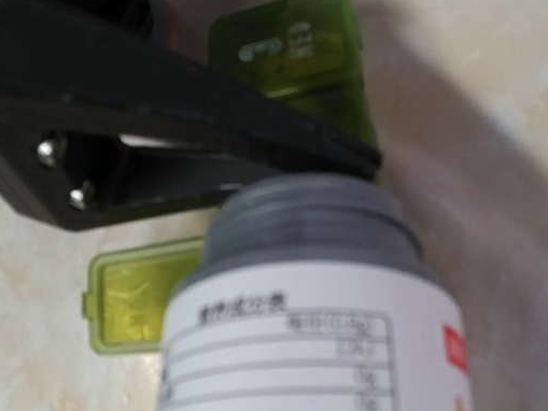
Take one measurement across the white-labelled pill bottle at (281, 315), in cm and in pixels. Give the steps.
Actual size ≈ 4.5 cm
Edge pixels: (166, 315), (460, 315)
Apparent size = 460 - 166 = 294 px
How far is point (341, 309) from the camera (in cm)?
6.9
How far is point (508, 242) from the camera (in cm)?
13.4
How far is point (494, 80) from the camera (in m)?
0.144
